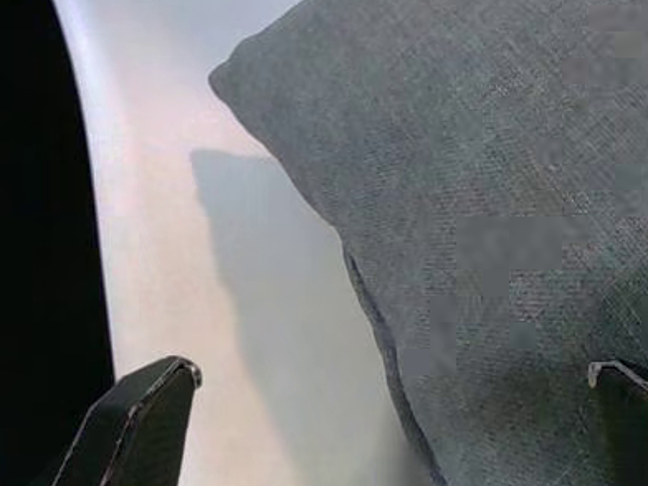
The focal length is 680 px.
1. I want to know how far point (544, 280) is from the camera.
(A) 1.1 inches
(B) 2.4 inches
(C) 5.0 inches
(C) 5.0 inches
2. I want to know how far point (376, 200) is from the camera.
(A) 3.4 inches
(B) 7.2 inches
(B) 7.2 inches
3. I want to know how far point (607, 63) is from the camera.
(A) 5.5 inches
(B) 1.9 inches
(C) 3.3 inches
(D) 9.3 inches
(A) 5.5 inches
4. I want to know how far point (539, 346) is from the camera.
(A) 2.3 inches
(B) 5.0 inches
(B) 5.0 inches
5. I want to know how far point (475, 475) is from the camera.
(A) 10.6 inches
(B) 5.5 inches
(B) 5.5 inches
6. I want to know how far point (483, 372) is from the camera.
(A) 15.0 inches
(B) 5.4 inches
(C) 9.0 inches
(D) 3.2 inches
(B) 5.4 inches
